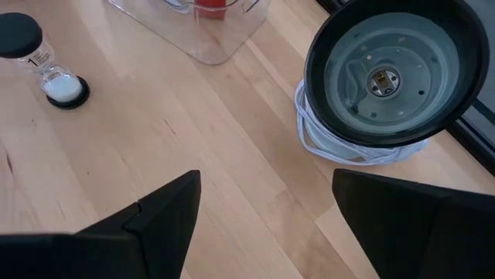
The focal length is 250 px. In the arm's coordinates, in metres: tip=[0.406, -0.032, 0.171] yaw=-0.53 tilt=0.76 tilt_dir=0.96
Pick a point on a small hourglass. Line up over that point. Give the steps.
Small hourglass: at (26, 49)
Spot straight below the gripper: (243, 219)
Error right in the picture ≈ -0.199 m
Error up in the picture ≈ 0.130 m
Picture right, in the arm's axes = (cos(yaw), sin(yaw)) = (cos(-0.53), sin(-0.53)) = (0.863, -0.506)
Picture up, in the arm's axes = (-sin(yaw), cos(yaw)) = (0.506, 0.863)
Move = error right × picture right + error up × picture up = -0.199 × (0.863, -0.506) + 0.130 × (0.506, 0.863) = (-0.106, 0.213) m
Target = tip + move = (0.406, -0.032) + (-0.106, 0.213) = (0.300, 0.181) m
Length of the move = √((-0.106)² + 0.213²) = 0.238 m
Lined up before the move (within 0.02 m)? 0.238 ≥ 0.02, so no
